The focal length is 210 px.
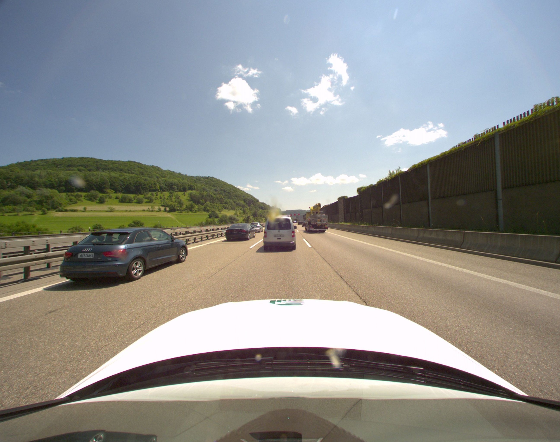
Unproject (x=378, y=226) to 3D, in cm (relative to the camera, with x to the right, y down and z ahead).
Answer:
(888, 61, 1969)

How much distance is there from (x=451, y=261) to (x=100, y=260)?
10521 millimetres

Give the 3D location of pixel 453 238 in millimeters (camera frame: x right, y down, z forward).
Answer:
(8636, 957, 10672)

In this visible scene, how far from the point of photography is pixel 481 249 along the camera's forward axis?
8.96 meters

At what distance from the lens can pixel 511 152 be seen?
9.65 m

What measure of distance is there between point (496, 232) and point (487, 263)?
460 cm

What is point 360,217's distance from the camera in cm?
2997

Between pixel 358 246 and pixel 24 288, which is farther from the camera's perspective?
pixel 358 246

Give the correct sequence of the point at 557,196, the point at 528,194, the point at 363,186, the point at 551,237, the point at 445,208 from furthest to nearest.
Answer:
the point at 363,186 → the point at 445,208 → the point at 528,194 → the point at 557,196 → the point at 551,237

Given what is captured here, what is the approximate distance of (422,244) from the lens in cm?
1251

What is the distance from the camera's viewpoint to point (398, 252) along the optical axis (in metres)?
9.72

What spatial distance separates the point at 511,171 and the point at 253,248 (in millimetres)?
13039

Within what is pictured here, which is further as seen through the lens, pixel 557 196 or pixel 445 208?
pixel 445 208

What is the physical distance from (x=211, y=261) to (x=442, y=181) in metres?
15.2

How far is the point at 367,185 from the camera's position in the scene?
89.4 ft

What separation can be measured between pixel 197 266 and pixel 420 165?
1686cm

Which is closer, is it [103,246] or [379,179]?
[103,246]

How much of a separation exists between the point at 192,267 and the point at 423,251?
1021cm

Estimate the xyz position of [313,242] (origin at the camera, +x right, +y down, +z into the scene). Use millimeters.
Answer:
(2038, 1580, 14521)

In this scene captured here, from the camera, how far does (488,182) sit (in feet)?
35.4

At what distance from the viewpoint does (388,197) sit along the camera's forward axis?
21.9m

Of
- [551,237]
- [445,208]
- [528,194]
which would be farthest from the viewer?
[445,208]

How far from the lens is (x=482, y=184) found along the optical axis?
11.1 m
